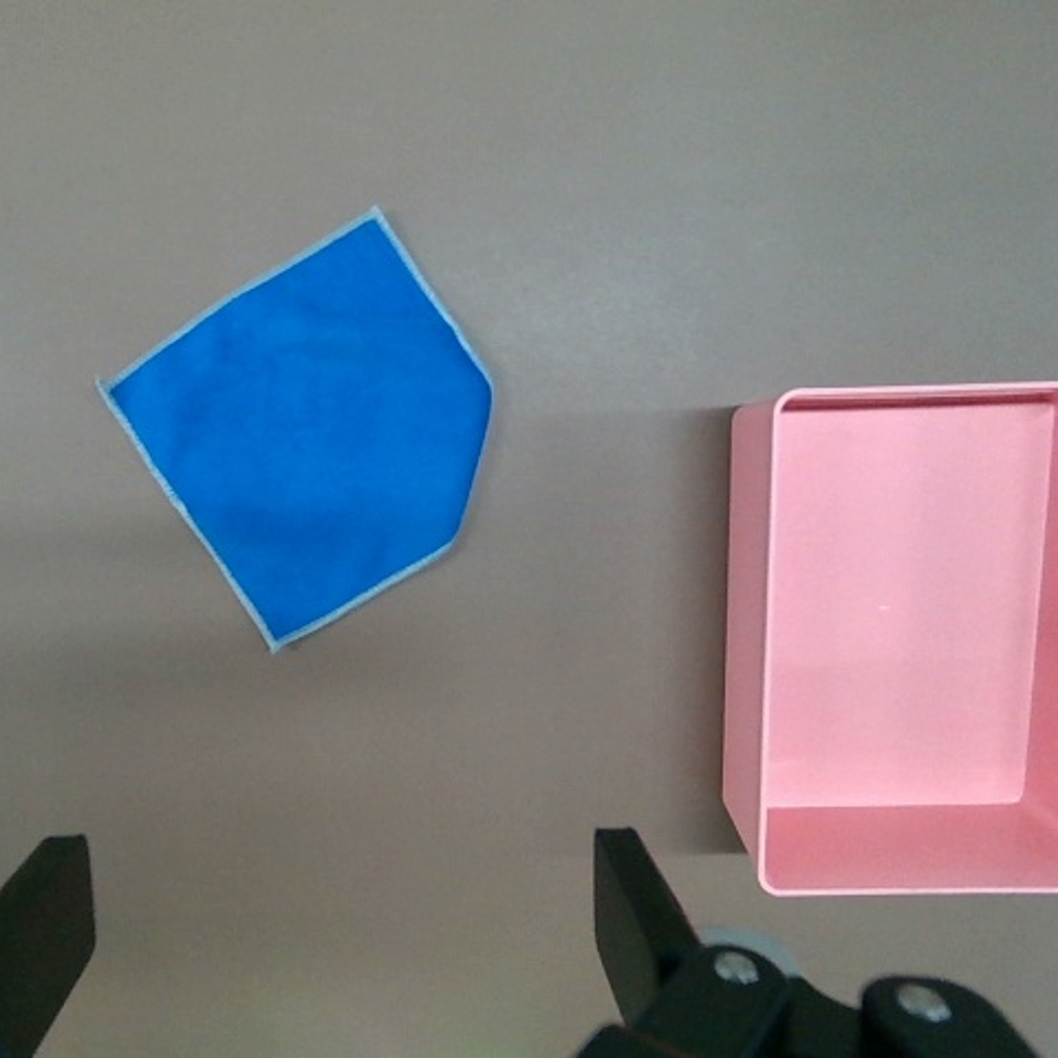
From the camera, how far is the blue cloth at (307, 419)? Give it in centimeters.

61.2 cm

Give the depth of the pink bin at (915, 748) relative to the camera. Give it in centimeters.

62.7 cm

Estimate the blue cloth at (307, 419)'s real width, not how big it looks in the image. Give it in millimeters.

239 mm

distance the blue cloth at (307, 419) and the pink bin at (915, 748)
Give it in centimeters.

50.9 cm

